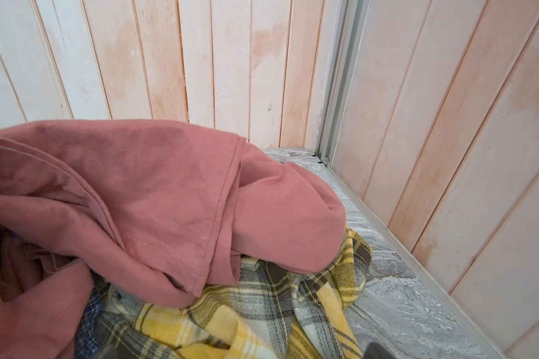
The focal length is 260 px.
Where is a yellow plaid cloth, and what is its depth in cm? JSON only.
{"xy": [247, 344], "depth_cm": 16.1}
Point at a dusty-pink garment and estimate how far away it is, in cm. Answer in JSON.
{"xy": [146, 208], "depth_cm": 17.4}
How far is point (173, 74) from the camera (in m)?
0.438
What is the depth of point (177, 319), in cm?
19.6
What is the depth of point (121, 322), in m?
0.204
